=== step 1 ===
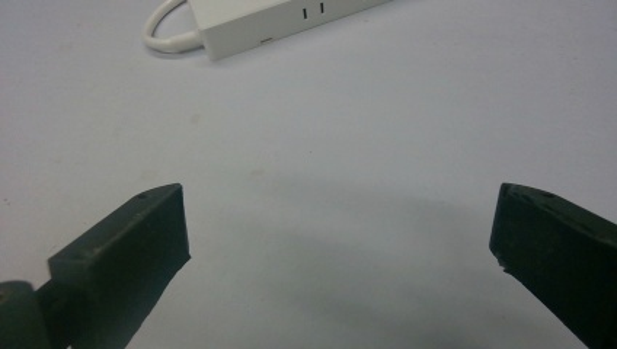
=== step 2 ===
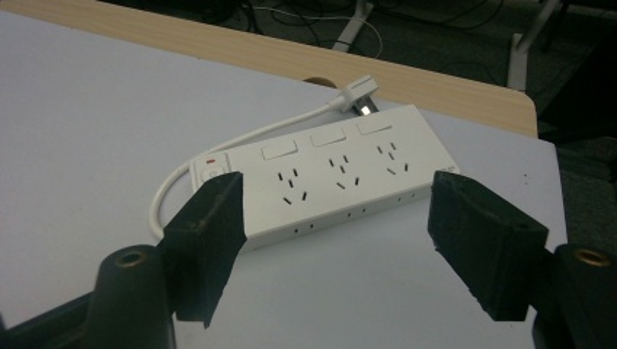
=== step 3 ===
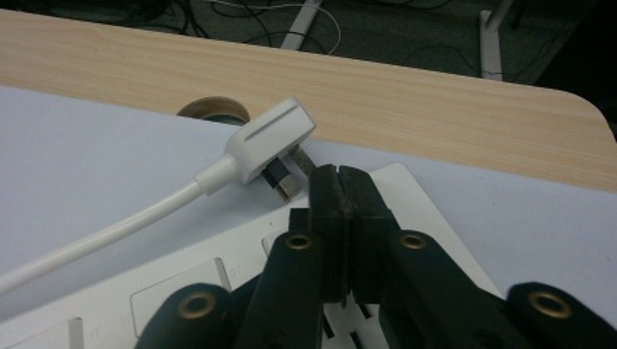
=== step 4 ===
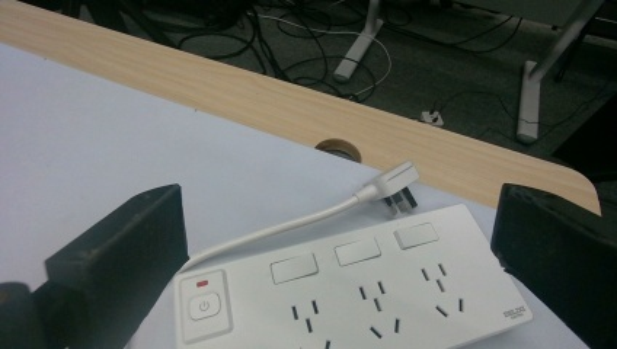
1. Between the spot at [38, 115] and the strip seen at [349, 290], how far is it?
roughly 33.8 centimetres
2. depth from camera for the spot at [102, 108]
roughly 31.8 centimetres
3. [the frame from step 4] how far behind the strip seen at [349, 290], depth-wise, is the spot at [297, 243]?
roughly 4.5 centimetres
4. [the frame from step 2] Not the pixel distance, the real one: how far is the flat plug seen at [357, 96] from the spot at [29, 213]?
roughly 30.6 centimetres
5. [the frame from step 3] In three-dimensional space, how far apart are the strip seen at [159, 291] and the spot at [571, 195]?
roughly 18.0 centimetres
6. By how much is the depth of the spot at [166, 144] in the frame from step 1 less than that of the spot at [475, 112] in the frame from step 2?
18.1 centimetres
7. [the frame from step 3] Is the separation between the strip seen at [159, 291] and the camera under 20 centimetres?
yes
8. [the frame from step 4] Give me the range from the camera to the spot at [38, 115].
roughly 30.9 centimetres
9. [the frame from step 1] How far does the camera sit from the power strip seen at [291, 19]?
roughly 21.7 centimetres
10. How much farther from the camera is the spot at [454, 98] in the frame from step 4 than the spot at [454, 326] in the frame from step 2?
110.4 centimetres
